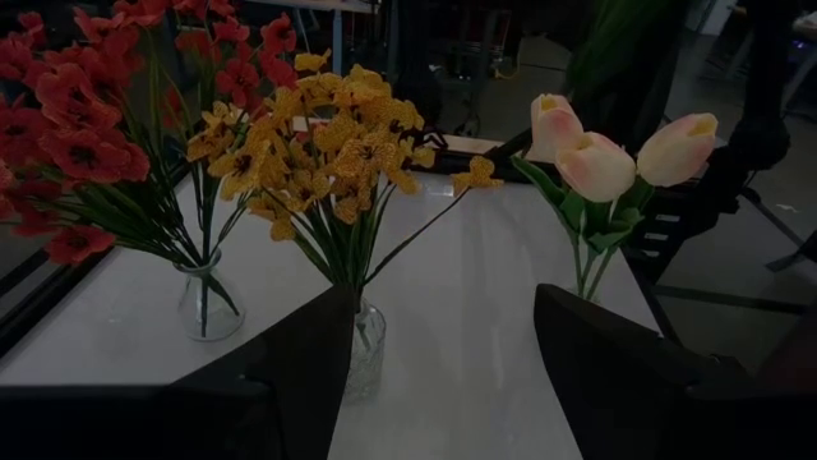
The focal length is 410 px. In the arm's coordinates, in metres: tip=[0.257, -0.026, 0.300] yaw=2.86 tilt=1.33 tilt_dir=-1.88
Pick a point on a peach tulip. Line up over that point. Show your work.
Peach tulip: at (677, 151)
Spot straight below the gripper: below the image
Error right in the image ≈ 0.132 m
Error up in the image ≈ 0.129 m
Image right, in the arm's axes = (cos(yaw), sin(yaw)) = (cos(2.86), sin(2.86)) = (-0.961, 0.278)
Image up, in the arm's axes = (-sin(yaw), cos(yaw)) = (-0.278, -0.961)
Move = error right · image right + error up · image up = 0.132 · (-0.961, 0.278) + 0.129 · (-0.278, -0.961) = (-0.163, -0.087) m
Goal = tip + move = (0.257, -0.026) + (-0.163, -0.087) = (0.094, -0.113) m
Length of the move = √((-0.163)² + (-0.087)²) = 0.185 m
Lined up before moving (within 0.02 m)? 0.185 ≥ 0.02, so no
